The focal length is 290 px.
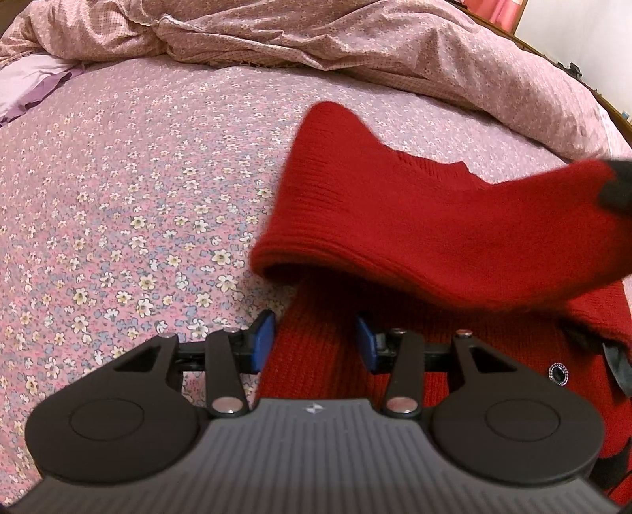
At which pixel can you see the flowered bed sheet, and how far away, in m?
[118, 197], 0.201 m

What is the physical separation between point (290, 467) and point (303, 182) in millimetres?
120

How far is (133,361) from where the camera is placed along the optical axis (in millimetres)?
73

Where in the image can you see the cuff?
(616, 185)

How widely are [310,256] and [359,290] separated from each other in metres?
0.05

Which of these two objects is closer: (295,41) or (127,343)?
(127,343)

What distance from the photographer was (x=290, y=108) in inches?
13.73

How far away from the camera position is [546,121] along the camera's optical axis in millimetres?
449

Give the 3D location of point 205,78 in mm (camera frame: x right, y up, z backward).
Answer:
(-165, 253, -366)

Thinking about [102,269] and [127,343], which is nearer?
[127,343]

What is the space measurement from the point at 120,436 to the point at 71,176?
10.71 inches

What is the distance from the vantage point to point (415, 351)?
83mm

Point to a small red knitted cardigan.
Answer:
(415,220)

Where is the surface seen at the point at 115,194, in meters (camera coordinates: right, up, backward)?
(-0.166, 0.045, -0.202)

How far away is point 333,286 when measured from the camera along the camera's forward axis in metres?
0.16

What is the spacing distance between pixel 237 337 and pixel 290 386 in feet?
0.14

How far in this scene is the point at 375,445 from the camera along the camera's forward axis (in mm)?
48

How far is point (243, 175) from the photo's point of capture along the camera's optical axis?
245mm

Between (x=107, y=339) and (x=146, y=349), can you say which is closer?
(x=146, y=349)

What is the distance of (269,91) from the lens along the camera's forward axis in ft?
1.22
